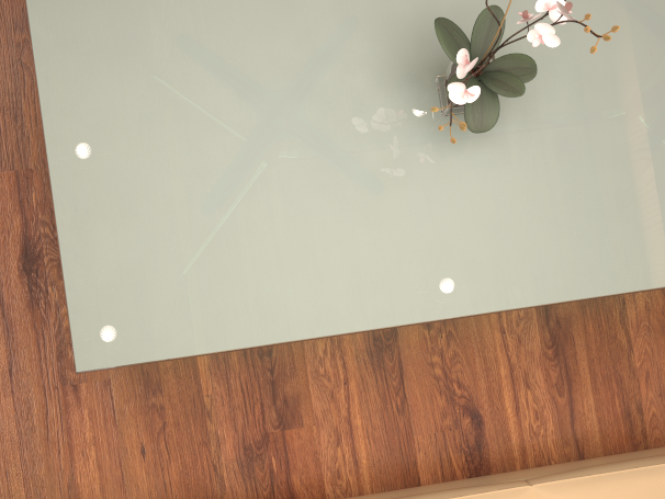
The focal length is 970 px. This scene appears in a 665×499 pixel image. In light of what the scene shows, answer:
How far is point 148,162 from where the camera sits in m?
1.95

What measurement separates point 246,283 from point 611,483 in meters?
0.93

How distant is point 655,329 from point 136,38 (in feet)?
5.10

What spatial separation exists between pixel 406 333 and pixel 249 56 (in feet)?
2.93

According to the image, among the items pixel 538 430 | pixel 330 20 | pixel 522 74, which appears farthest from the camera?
pixel 538 430

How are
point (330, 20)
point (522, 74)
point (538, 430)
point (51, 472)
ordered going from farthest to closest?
point (538, 430) → point (51, 472) → point (330, 20) → point (522, 74)

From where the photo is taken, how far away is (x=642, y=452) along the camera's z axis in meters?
2.35

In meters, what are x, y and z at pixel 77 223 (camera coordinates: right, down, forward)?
(-0.51, -0.05, 1.92)

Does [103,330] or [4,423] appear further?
[4,423]

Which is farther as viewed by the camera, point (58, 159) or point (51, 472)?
point (51, 472)

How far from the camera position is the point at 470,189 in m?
2.02

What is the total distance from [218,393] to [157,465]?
240 millimetres

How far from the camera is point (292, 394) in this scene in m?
2.48

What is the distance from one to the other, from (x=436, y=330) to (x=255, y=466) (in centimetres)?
59

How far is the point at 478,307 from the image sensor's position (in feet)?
6.54

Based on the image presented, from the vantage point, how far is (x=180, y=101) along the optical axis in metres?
1.97

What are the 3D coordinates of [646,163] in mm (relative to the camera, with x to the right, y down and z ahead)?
(661, -178, 2076)

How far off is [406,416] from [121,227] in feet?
3.19

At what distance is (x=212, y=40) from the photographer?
200cm

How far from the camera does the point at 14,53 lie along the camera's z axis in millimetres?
2508

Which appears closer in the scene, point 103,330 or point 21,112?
point 103,330

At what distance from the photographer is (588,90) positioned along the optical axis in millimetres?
2080

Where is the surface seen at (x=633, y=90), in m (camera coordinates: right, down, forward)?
(0.64, -0.33, 2.09)
